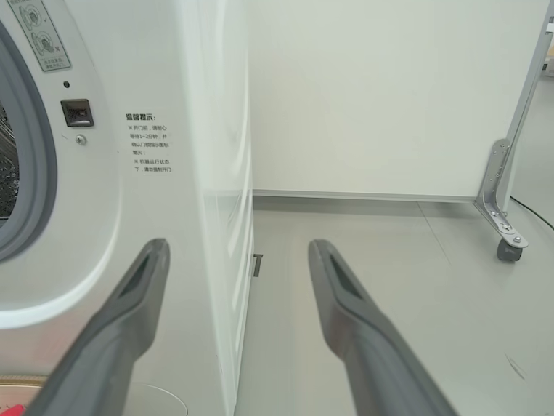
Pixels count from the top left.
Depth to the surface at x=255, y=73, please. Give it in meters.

Approximately 0.868 meters.

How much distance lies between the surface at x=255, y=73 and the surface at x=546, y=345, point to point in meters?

Approximately 0.795 meters.

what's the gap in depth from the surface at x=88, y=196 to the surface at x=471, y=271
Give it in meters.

Approximately 0.544 meters.

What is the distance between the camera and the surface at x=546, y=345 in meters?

Approximately 0.661 meters.

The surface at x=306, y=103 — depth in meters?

Approximately 0.898 meters.

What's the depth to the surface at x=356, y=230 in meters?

Approximately 0.998 meters.

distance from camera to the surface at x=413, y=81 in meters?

Approximately 0.868 meters.

